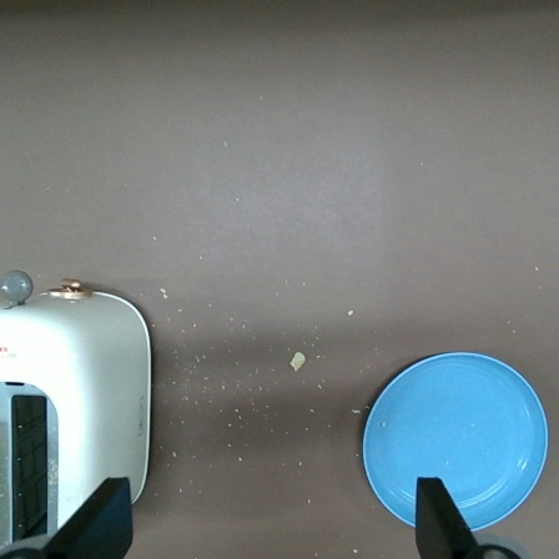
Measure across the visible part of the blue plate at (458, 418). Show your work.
Physical span ≈ 19.7 cm
Opposite edges: (365, 432), (547, 447)
Span in pixels = √((547 − 365)² + (447 − 432)²) = 183 px
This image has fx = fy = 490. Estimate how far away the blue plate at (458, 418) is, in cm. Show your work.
Depth = focal length × physical span / span in pixels = 490 × 19.7 / 183 = 52.7 cm
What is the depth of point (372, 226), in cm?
50.4
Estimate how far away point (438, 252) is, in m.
0.510
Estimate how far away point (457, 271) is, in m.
0.513
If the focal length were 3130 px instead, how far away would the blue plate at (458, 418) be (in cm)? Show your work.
Depth = focal length × physical span / span in pixels = 3130 × 19.7 / 183 = 336.9 cm
